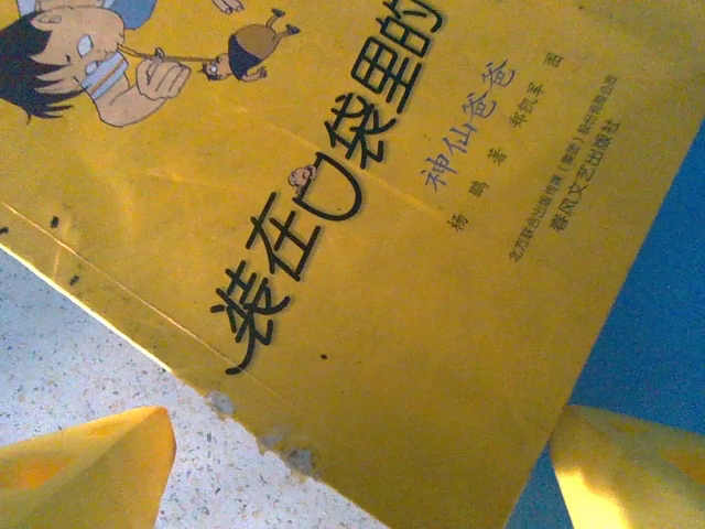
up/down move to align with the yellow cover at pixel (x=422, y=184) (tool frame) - 2 in up
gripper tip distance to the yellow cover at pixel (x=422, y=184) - 2 in
